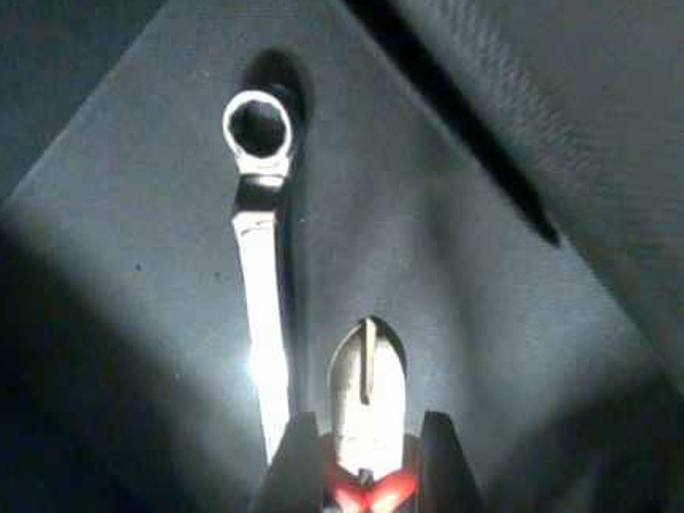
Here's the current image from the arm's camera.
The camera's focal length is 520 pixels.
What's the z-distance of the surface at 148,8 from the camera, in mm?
125 millimetres
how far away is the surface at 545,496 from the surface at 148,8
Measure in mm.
174 millimetres
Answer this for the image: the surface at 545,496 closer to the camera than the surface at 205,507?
yep
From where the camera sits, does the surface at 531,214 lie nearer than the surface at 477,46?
nope
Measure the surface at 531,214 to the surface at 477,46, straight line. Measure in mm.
88 millimetres
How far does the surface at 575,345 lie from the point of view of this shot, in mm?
134 millimetres
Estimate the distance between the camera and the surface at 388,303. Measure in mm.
143 millimetres
